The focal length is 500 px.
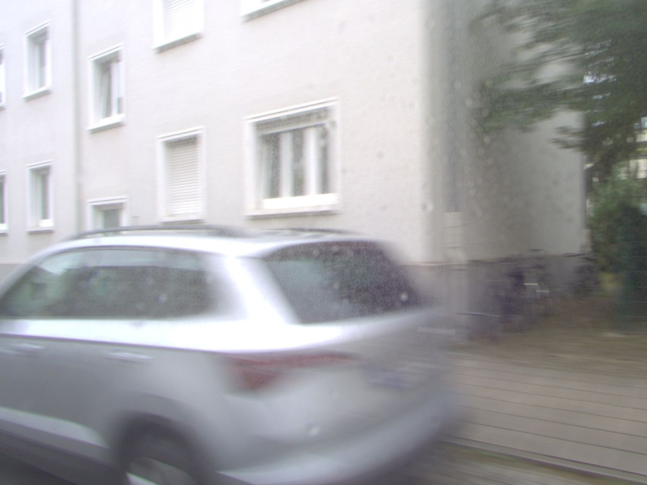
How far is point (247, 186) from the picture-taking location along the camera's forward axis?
8.35 m

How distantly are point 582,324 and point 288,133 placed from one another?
224 inches

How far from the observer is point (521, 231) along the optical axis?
9233mm

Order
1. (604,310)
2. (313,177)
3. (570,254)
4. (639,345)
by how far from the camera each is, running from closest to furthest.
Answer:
(639,345) < (313,177) < (604,310) < (570,254)

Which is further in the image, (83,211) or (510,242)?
(83,211)

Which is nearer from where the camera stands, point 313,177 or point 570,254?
point 313,177

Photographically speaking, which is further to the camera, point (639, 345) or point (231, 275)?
point (639, 345)

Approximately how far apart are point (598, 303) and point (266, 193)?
7872 millimetres

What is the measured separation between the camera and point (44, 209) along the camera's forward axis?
1328 cm

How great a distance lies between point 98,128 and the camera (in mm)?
11340

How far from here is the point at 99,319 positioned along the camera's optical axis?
270 cm

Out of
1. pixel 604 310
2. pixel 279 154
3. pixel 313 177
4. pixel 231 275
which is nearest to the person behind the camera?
pixel 231 275

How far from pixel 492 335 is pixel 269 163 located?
4479mm

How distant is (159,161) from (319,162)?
3718 mm

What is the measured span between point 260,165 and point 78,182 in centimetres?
554

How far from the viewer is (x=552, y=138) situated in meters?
11.3

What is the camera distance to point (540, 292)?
335 inches

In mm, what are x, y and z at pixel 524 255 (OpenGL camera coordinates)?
(3980, -236, -9396)

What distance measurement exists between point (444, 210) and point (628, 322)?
3.46 metres

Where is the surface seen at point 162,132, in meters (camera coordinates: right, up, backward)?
(-2.95, 1.97, -9.71)

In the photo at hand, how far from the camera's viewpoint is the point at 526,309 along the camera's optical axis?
729 cm

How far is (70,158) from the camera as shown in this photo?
468 inches

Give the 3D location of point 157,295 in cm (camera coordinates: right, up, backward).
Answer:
(-79, -25, -251)
